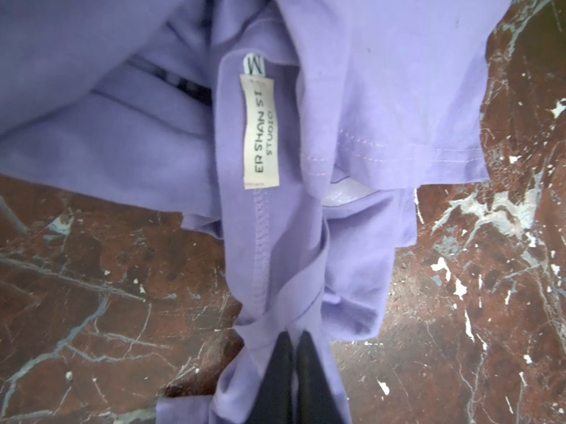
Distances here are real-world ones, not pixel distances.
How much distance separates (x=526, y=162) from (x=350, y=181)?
15.1 cm

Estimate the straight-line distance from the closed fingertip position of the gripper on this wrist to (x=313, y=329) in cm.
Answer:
1.1

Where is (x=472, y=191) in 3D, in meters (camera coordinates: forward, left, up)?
(0.159, -0.132, 0.013)

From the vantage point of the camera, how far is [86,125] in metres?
0.089

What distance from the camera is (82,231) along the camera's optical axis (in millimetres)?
136

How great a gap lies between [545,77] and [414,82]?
5.69 inches

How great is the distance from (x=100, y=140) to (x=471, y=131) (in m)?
0.188

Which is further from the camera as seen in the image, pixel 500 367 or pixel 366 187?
pixel 500 367

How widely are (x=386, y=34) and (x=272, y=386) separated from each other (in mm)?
125

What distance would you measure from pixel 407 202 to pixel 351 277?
2.37 inches

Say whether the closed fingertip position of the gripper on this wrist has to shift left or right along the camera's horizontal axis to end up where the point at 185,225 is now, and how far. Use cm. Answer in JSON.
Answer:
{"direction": "left", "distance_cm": 5.6}

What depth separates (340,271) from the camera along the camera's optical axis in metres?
0.121

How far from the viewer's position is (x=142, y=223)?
13.8 centimetres

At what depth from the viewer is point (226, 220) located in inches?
3.83

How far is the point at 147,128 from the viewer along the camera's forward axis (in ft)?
0.301

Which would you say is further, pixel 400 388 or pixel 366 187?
pixel 400 388

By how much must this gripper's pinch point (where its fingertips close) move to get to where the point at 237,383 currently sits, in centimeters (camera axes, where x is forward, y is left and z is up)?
(2.7, 2.7, -3.0)

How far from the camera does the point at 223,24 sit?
8.7 centimetres

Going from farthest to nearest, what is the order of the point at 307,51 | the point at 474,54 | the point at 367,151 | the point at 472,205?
the point at 472,205
the point at 474,54
the point at 367,151
the point at 307,51

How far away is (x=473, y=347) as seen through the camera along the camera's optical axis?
16.6cm

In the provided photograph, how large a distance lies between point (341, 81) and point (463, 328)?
0.183m

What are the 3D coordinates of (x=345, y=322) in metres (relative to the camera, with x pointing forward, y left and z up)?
(0.124, -0.033, -0.055)

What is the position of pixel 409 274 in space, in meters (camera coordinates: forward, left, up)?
(0.157, -0.086, -0.040)

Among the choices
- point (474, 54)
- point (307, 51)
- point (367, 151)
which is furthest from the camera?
point (474, 54)

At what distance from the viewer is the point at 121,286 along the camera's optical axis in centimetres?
13.9

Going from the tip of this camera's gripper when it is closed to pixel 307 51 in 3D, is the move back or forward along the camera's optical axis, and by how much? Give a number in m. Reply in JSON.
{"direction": "back", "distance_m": 0.019}
